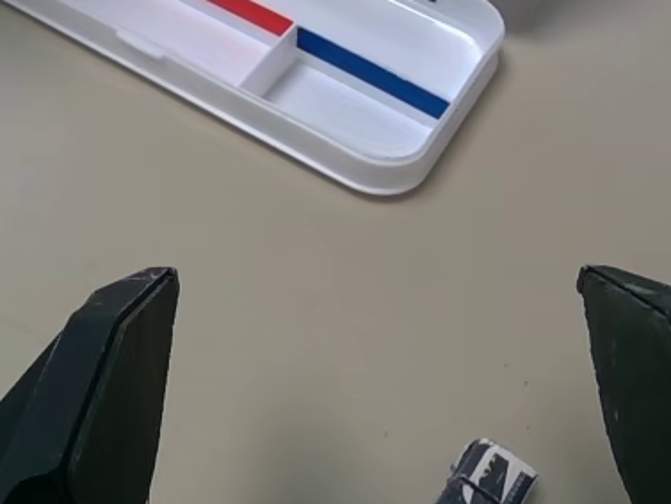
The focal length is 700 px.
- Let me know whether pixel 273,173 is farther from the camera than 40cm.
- No
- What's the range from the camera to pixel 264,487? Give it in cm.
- 17.5cm
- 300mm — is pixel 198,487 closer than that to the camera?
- Yes
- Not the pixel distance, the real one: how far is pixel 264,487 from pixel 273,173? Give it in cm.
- 9.6cm
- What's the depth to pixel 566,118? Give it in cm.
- 24.0cm
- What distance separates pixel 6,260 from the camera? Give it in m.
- 0.197m
